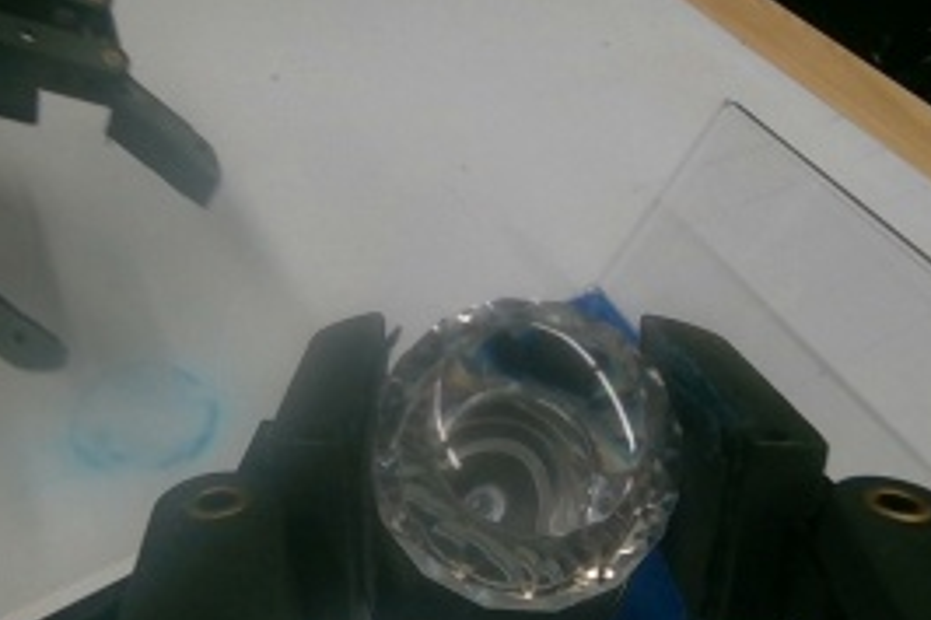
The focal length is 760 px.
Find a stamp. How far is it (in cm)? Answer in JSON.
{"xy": [523, 464], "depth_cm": 9.0}
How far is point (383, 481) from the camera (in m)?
0.086
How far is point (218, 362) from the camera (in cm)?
27.6
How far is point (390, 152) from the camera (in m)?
0.359
